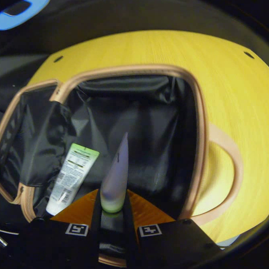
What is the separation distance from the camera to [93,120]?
0.231 m

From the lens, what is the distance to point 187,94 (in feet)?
0.565

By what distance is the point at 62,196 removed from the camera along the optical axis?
0.554 ft

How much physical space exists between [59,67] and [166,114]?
424mm

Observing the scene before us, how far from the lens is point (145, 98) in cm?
21.6

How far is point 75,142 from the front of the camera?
0.222 metres

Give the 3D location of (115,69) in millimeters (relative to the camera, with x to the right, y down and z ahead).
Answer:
(-25, -118, 181)

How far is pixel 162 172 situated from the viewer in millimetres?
179

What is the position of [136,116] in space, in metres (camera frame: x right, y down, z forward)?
(0.004, -0.035, 0.217)

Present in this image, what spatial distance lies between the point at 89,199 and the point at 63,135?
165 mm

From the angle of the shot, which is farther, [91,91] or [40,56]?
[40,56]

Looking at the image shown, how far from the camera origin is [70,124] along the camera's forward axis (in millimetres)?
231

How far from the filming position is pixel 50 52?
1.285 feet

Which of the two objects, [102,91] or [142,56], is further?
[142,56]

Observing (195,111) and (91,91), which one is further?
(91,91)

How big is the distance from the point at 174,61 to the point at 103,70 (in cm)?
18.2

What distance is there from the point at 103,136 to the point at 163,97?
126 millimetres
